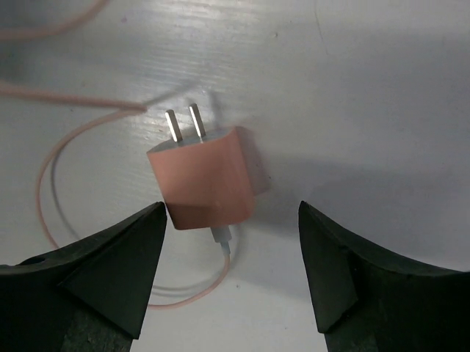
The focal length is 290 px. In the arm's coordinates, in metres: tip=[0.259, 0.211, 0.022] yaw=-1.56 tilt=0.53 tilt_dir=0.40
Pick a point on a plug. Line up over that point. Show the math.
Plug: at (200, 170)
Spot straight below the gripper: (230, 210)
Gap right in the image ≈ -0.010 m
Gap up in the image ≈ 0.027 m
Image right, in the arm's axes = (cos(yaw), sin(yaw)) = (cos(-1.56), sin(-1.56)) = (0.011, -1.000)
Image up, in the arm's axes = (-sin(yaw), cos(yaw)) = (1.000, 0.011)
Move = gap right × image right + gap up × image up = -0.010 × (0.011, -1.000) + 0.027 × (1.000, 0.011) = (0.027, 0.010) m
Target = tip + move = (0.259, 0.211) + (0.027, 0.010) = (0.286, 0.221) m
Distance to move = √(0.027² + 0.010²) = 0.029 m
Already lined up (within 0.02 m)? 0.029 ≥ 0.02, so no
